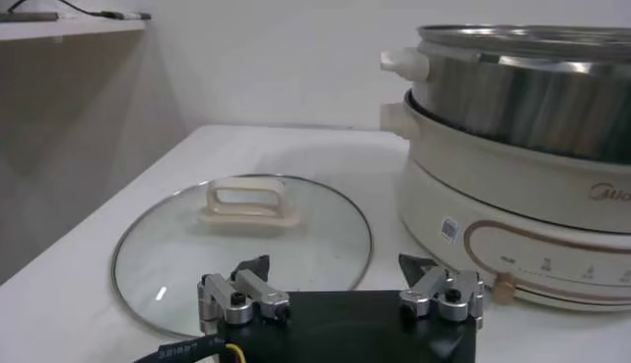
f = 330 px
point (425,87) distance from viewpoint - 31.2 cm
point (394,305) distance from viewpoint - 15.7 cm
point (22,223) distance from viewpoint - 89.6 cm
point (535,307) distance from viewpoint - 29.6 cm
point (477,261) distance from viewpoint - 29.9 cm
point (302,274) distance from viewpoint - 33.1 cm
